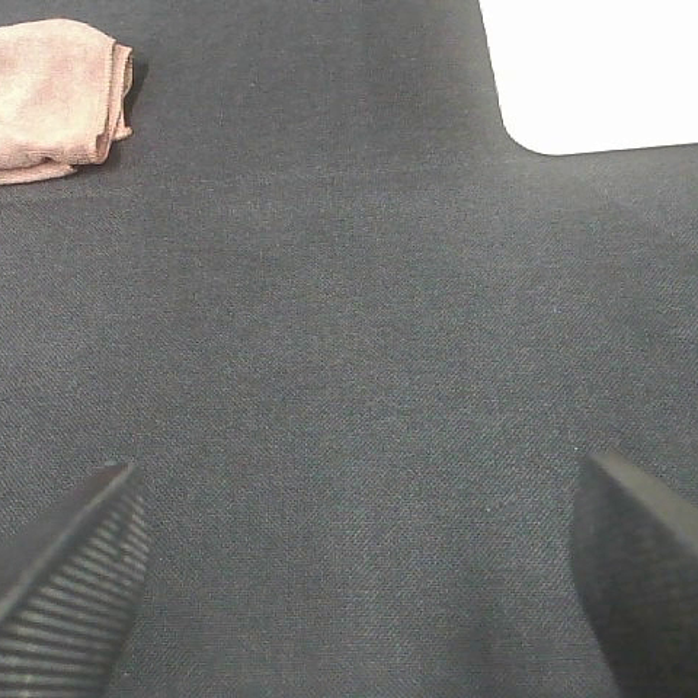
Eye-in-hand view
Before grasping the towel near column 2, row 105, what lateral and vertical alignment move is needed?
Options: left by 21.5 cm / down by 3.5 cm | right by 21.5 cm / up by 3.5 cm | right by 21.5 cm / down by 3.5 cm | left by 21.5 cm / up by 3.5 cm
left by 21.5 cm / up by 3.5 cm
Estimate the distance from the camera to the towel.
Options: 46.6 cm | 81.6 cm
46.6 cm
